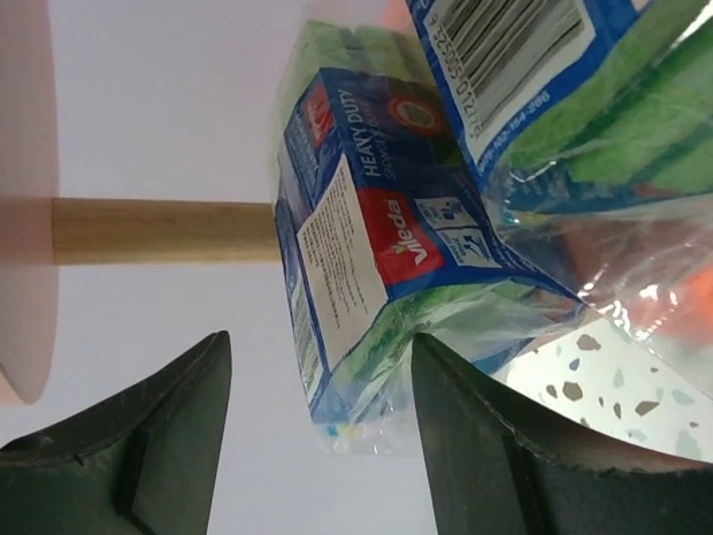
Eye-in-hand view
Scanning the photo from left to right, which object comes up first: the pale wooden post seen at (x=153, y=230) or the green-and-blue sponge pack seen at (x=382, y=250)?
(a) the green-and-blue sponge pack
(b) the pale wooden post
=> (b)
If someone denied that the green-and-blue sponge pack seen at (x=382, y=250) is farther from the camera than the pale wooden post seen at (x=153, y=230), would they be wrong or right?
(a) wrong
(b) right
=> (b)
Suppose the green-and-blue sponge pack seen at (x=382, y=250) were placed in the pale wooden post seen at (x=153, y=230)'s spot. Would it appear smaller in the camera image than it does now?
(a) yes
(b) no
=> (a)
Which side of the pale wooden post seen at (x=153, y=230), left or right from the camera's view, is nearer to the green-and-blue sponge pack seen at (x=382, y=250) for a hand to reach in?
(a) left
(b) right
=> (b)
